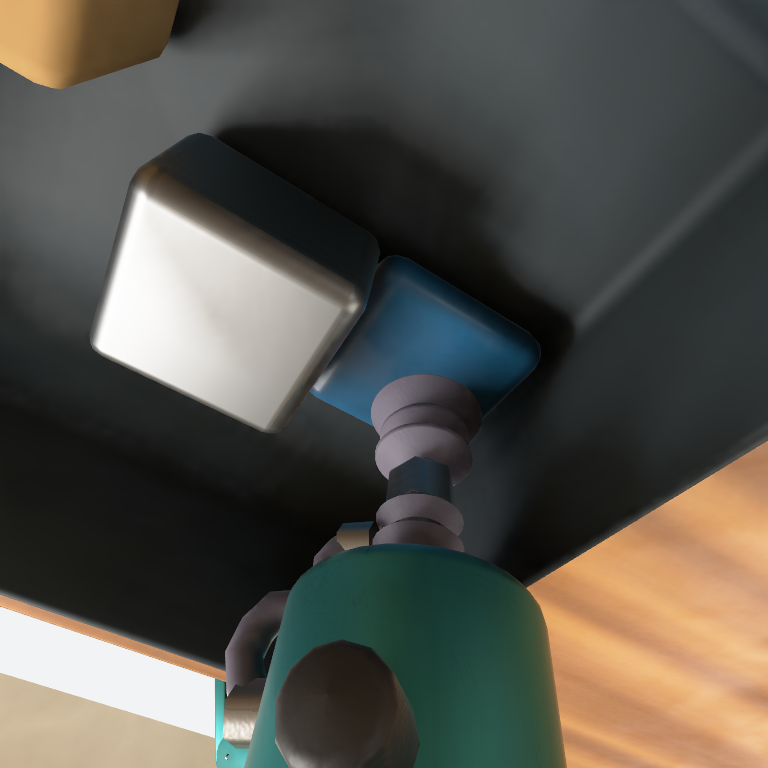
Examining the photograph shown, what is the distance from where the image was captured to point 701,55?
8.0 centimetres

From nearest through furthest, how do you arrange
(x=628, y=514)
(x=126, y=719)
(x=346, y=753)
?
(x=346, y=753) → (x=628, y=514) → (x=126, y=719)

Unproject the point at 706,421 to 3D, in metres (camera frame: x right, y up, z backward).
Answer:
(0.045, -0.005, -0.072)

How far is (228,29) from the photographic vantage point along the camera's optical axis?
0.084m

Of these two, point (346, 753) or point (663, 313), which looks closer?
point (346, 753)

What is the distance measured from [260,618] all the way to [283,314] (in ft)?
0.163

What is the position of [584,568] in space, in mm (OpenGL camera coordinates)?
(73, -67, -191)

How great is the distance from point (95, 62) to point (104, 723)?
3497 mm

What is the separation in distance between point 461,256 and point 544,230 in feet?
0.053

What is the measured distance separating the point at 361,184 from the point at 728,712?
0.301 metres

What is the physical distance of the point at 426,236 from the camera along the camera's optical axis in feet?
0.337

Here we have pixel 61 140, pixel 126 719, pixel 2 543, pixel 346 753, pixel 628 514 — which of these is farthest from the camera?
pixel 126 719

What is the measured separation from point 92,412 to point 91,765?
3.363 m

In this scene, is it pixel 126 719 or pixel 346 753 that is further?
pixel 126 719

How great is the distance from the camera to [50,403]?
5.67 inches

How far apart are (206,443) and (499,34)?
0.389 ft

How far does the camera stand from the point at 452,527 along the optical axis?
9.3 cm

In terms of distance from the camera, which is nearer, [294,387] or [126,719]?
[294,387]

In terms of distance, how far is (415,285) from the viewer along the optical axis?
3.89 inches

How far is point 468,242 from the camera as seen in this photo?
10.2 centimetres

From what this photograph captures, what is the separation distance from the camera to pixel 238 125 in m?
0.093

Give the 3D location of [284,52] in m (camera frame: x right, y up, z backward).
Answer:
(-0.016, 0.054, -0.086)

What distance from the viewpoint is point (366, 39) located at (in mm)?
83
